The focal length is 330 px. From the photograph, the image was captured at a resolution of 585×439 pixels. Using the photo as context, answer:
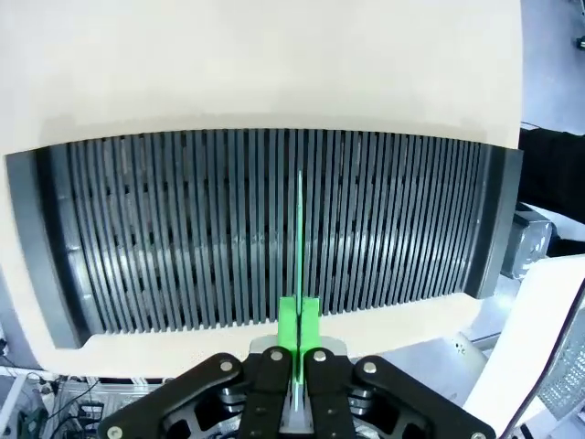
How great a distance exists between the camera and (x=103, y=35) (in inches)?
7.92

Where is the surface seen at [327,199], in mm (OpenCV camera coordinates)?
(29, -24, 276)

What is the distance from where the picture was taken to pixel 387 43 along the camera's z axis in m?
0.26

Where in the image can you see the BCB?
[299,229]

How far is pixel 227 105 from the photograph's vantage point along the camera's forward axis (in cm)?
25.1

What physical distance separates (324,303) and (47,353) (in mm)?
321

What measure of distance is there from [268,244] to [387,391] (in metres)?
0.20

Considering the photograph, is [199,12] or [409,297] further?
[409,297]

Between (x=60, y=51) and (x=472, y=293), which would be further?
(x=472, y=293)

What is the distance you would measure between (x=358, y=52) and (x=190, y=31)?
0.15 meters

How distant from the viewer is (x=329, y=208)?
0.925 feet

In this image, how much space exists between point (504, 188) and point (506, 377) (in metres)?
0.51

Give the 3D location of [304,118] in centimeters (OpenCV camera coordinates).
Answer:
(1.0, -9.4, 27.1)

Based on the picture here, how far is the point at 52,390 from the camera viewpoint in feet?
3.85

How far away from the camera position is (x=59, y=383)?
3.911ft

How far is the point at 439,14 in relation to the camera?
261 mm

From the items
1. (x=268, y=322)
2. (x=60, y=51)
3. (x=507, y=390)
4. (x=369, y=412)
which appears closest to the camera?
(x=369, y=412)

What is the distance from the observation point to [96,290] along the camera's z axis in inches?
9.86
